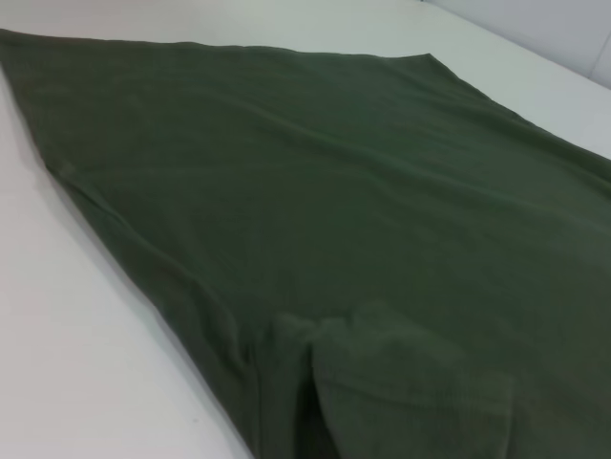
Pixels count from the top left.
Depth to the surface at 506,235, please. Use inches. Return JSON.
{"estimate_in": 16}

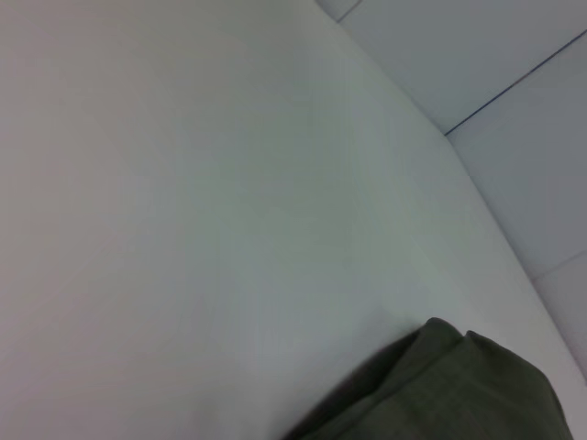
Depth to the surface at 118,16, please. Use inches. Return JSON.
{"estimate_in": 14}

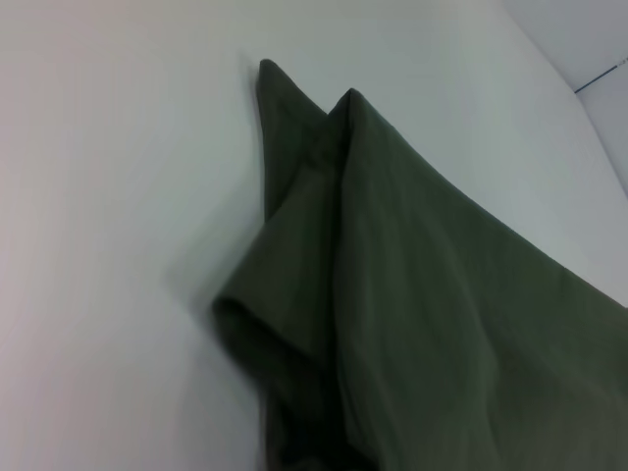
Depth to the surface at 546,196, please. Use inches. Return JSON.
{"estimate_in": 25}

